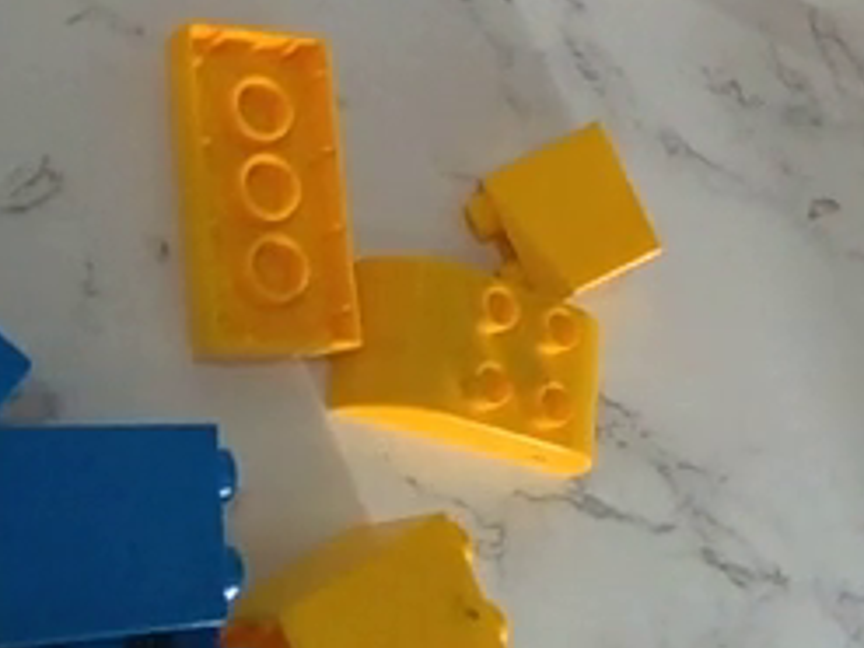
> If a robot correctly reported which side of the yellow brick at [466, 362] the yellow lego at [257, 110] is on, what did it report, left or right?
left
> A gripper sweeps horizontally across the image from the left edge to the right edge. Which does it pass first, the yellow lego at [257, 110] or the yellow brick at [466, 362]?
the yellow lego
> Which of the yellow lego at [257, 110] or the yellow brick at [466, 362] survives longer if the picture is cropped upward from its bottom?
the yellow lego
